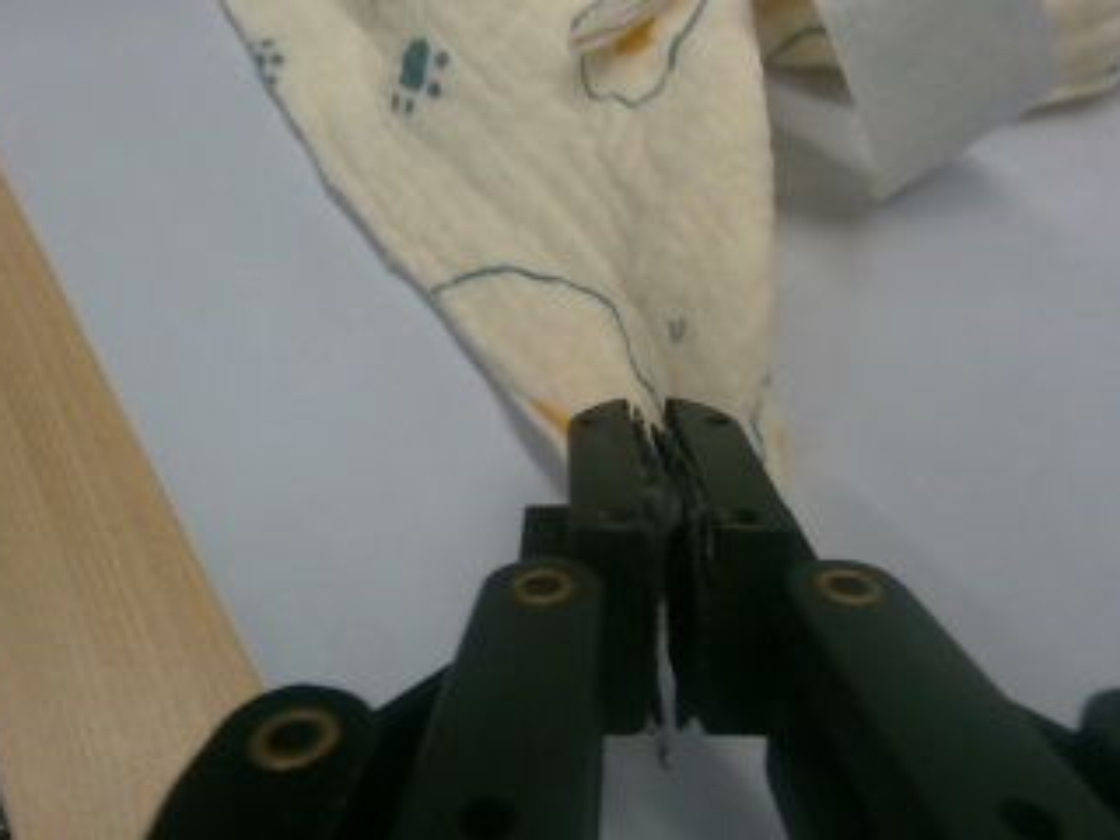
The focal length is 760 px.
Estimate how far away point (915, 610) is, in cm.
6.5
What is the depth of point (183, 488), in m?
0.154
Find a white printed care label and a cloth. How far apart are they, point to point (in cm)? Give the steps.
White printed care label: pixel (932, 103), depth ≈ 15.4 cm
Cloth: pixel (551, 173), depth ≈ 16.9 cm
Offset in the image plane ≈ 7.9 cm
Depth offset = 16.9 - 15.4 = 1.5 cm
Distance = √(offset in the image plane² + depth offset²) = √(7.9² + 1.5²) = 8.0 cm
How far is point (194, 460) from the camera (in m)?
0.157
